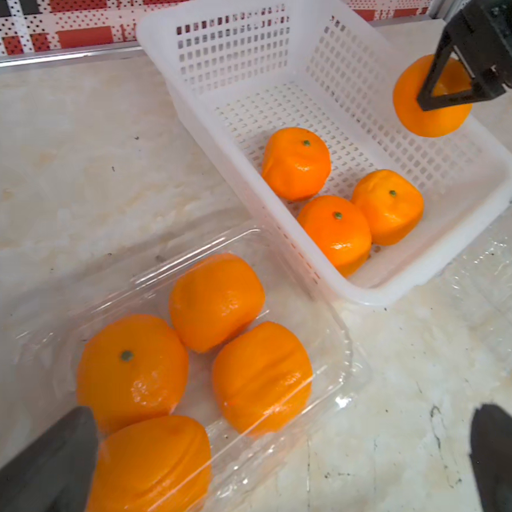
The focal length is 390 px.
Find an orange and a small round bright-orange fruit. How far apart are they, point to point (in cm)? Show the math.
Orange: at (263, 372), depth ≈ 27.4 cm
Small round bright-orange fruit: at (134, 364), depth ≈ 25.4 cm
Offset in the image plane ≈ 8.5 cm
Depth offset = 27.4 - 25.4 = 2.0 cm
Total distance = √(offset in the image plane² + depth offset²) = √(8.5² + 2.0²) = 8.7 cm
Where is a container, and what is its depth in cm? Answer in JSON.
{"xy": [130, 288], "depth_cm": 33.8}
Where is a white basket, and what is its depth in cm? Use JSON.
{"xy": [271, 60], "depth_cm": 49.4}
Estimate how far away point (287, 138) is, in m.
0.403
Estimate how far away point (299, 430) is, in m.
0.309
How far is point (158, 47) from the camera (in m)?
0.364
